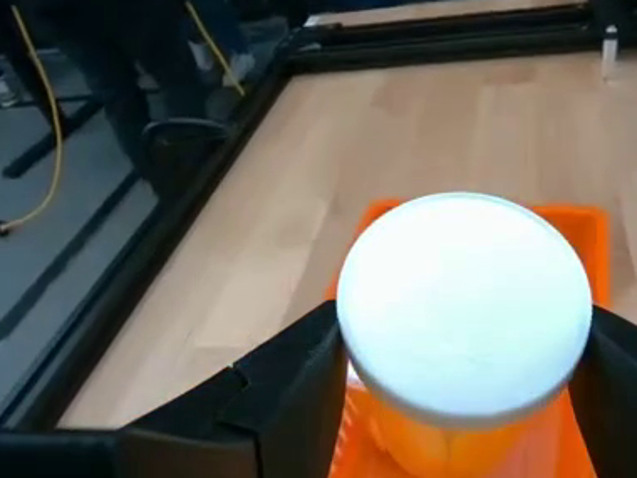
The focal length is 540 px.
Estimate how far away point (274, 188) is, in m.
0.403
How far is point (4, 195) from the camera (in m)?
2.166
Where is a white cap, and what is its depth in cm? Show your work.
Location: (465, 285)
Endpoints: (337, 310), (590, 310)
Size in the image = 590 - 337 = 253 px
Real size ≈ 4.6 cm
Distance from the camera = focal length × real size / size in the image = 540 × 4.6 / 253 = 9.8 cm
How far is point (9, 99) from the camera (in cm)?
291.7
